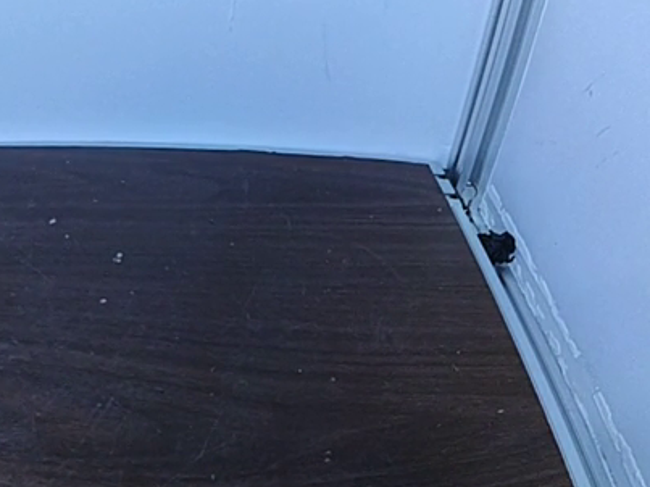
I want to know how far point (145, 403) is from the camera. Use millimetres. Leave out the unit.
224
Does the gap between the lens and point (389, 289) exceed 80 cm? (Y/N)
N
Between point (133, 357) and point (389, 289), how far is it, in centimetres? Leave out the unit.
14.6
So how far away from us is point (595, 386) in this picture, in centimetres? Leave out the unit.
30.1
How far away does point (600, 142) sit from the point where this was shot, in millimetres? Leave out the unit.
313
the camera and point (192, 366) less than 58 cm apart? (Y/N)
Y
